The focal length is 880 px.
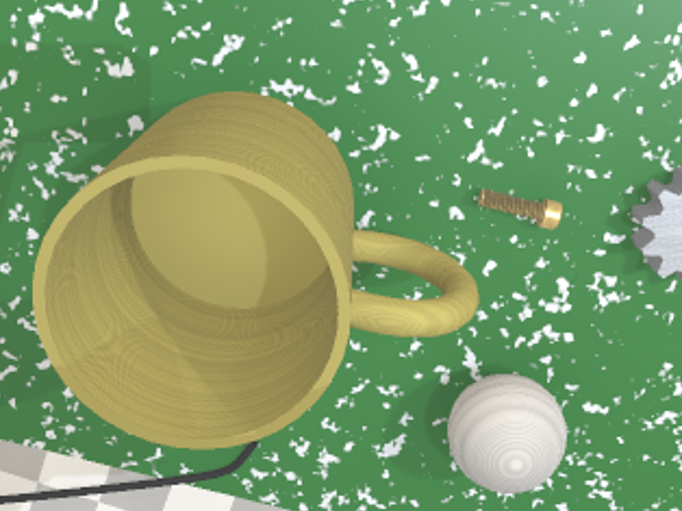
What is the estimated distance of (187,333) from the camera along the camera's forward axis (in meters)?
0.278

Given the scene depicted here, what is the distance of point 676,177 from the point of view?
0.936 ft

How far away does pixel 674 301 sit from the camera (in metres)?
0.303

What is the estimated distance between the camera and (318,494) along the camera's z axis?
0.333m

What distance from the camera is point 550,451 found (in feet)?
0.930

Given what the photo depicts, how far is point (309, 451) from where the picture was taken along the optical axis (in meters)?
0.327

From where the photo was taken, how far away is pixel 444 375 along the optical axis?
315 mm

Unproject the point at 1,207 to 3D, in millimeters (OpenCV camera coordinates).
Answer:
(-114, -16, 297)

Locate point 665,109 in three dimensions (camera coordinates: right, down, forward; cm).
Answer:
(10.4, -4.7, 28.1)

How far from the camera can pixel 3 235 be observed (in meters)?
0.301

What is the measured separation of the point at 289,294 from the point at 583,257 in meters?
0.101

